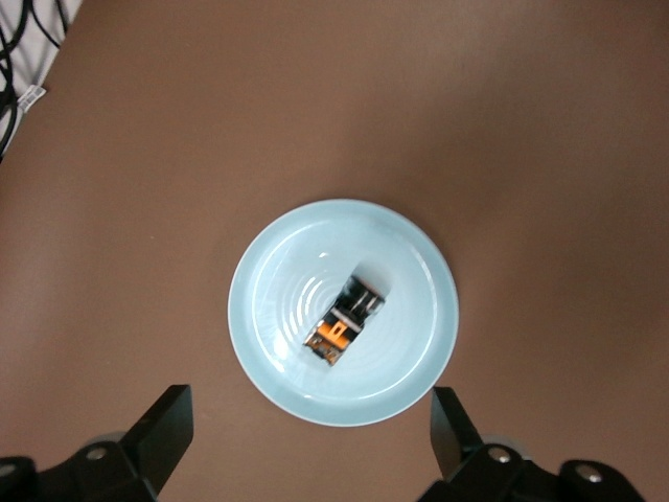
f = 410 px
The spot at column 554, row 406 to the spot at column 248, row 372, how far in mm? Return JSON.

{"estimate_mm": 258}

Find out if the spot at column 394, row 427 is farther than 150 mm from the camera
Return JSON.

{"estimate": true}

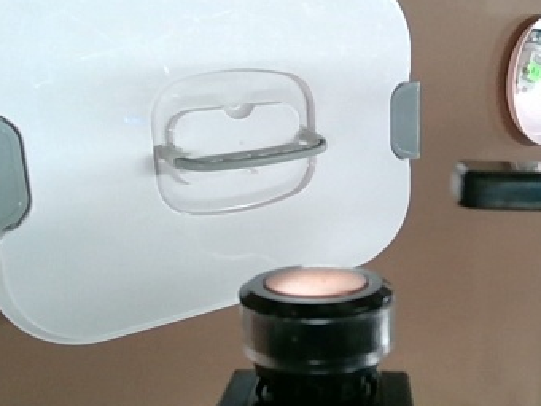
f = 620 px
The spot at column 460, row 123 to the spot at column 299, row 279, how far in mm? Return JSON.

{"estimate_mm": 664}

Find out if the spot at column 506, row 67 is farther than 1400 mm from the camera
Return JSON.

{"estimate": false}

